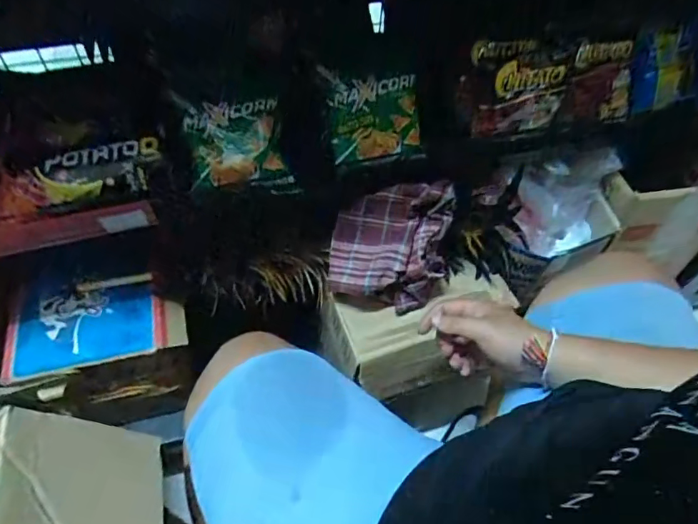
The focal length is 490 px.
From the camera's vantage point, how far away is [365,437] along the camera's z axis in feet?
1.705

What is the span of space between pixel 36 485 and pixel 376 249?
42.2 cm

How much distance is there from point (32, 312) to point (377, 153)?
508 millimetres

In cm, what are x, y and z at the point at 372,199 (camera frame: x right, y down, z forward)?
(3.0, -8.0, 63.5)

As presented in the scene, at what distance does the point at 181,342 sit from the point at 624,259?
742mm

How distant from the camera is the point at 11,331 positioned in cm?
65.2

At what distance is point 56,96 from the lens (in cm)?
53.6

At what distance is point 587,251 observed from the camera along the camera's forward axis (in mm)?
759

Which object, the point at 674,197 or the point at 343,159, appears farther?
the point at 674,197

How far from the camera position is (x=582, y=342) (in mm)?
492

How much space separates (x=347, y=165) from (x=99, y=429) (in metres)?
0.386

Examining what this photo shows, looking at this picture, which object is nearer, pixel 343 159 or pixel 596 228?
pixel 343 159

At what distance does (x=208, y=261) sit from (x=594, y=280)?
668 millimetres

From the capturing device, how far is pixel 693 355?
46.4cm

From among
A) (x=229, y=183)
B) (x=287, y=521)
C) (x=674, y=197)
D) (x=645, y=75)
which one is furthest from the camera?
(x=674, y=197)

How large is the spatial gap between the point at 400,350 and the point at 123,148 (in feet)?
1.364

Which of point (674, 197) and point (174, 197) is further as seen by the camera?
point (674, 197)

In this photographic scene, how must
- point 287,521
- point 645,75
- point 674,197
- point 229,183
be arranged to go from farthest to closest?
point 674,197
point 645,75
point 229,183
point 287,521

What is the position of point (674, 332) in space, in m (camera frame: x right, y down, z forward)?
(0.407, 0.088, 0.614)

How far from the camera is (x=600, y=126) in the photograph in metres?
0.683

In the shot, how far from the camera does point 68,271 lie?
0.689m

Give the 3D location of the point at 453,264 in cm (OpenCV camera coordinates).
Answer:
(15.3, 0.4, 72.4)

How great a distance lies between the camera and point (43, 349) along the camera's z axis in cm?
63.6
